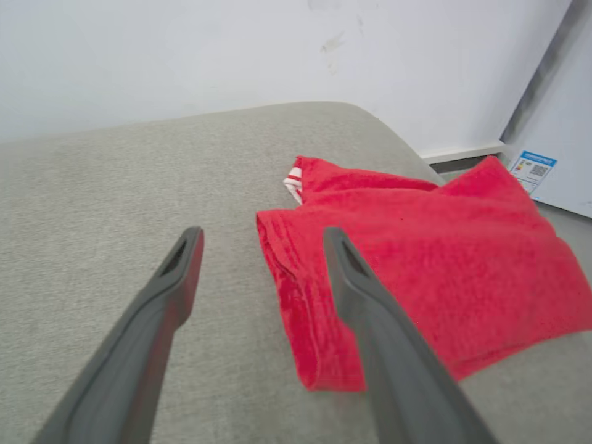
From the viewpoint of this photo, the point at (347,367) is 15.0 cm away.
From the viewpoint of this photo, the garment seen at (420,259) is 20.3 cm away.
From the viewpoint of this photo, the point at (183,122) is 38.8 cm away.
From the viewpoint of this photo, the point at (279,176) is 29.7 cm away.
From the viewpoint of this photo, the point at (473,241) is 21.2 cm away.
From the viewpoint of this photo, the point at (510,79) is 74.4 cm away.
